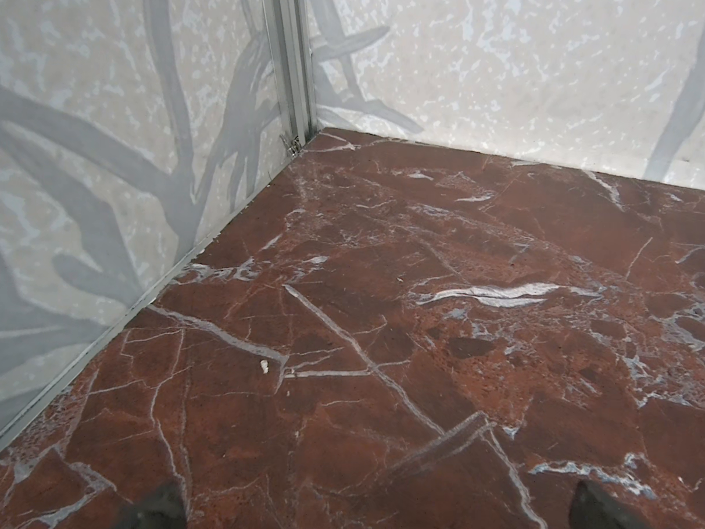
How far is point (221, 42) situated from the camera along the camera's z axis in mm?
374

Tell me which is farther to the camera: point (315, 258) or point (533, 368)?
point (315, 258)

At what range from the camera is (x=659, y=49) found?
32.9 centimetres

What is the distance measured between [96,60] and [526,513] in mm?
355

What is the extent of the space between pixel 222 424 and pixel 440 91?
1.210 ft

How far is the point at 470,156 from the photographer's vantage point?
1.299 feet

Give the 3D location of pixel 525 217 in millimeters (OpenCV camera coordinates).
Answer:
(145, -36, 319)

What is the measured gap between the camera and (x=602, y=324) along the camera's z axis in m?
0.24

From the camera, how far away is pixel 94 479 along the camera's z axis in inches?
7.43

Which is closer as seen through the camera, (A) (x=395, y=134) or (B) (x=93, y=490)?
(B) (x=93, y=490)

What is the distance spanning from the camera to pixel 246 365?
23.0cm

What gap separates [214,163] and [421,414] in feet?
1.00

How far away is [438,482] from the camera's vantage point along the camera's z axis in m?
0.18

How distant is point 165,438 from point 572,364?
0.22 metres

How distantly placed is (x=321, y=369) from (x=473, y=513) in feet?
0.34

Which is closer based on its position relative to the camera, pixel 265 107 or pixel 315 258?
pixel 315 258

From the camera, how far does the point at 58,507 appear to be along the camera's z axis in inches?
7.12

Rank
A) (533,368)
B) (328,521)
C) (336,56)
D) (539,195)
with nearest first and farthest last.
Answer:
1. (328,521)
2. (533,368)
3. (539,195)
4. (336,56)

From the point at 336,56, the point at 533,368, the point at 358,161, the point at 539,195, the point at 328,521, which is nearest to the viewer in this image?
the point at 328,521

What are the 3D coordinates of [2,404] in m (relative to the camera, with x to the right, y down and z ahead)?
(-0.222, 0.084, 0.260)

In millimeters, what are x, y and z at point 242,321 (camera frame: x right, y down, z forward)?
(-70, 35, 254)

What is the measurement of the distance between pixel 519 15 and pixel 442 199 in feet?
0.58

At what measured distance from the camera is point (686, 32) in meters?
0.32
